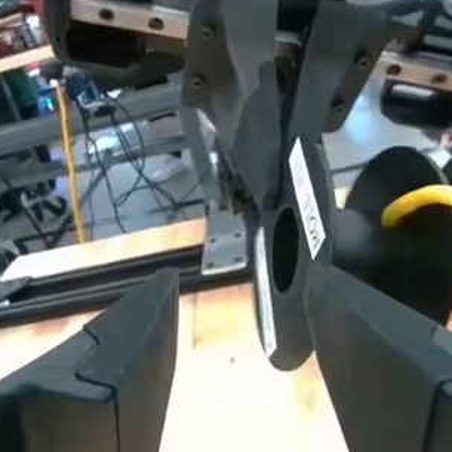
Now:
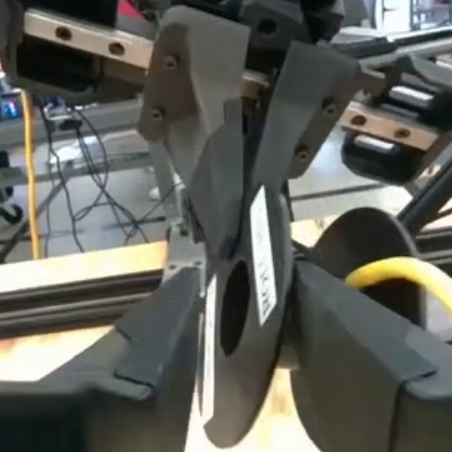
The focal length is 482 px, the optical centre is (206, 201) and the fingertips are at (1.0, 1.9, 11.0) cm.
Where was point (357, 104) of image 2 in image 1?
[391, 53]
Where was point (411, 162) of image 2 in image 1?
[450, 105]
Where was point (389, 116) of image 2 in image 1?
[424, 63]
